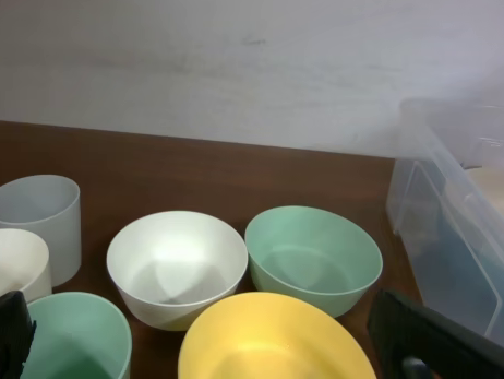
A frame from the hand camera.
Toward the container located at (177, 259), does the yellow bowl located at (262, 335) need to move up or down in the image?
up

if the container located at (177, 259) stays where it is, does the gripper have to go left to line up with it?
yes

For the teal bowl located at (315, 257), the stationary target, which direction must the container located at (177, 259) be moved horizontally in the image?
right

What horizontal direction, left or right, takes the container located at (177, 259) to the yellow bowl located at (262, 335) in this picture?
right

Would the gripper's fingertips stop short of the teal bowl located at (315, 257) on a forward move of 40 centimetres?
no

